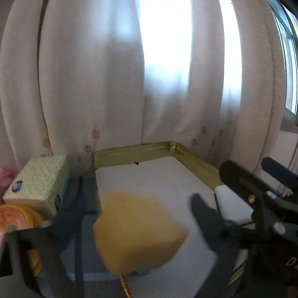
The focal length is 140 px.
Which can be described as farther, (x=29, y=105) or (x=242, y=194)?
(x=29, y=105)

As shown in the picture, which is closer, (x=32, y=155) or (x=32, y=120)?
(x=32, y=120)

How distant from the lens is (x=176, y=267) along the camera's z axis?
0.115 metres

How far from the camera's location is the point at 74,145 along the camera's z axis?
0.823 ft

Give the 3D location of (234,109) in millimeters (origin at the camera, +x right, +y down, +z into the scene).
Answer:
(231, -109, 317)

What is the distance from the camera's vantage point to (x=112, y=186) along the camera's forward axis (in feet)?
0.785

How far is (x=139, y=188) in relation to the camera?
0.796 ft

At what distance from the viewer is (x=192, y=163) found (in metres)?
0.288

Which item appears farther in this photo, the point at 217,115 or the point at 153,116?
the point at 217,115

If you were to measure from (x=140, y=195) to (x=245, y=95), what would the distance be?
10.87 inches

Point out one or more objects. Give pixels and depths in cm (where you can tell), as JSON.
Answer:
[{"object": "yellow sponge", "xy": [137, 231]}, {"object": "gold-rimmed tray", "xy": [133, 152], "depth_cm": 30.4}, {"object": "yellow tissue box", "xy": [38, 183], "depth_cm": 15.6}]

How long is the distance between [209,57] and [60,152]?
0.358 meters

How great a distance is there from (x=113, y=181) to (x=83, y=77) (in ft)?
0.643

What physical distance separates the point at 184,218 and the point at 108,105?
223 mm

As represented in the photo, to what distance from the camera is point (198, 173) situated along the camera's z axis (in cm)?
27.5

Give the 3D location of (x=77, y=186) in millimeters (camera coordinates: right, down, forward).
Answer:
(-139, 73, 239)

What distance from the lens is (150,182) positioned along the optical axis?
0.261 m

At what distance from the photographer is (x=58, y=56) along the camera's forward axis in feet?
0.520
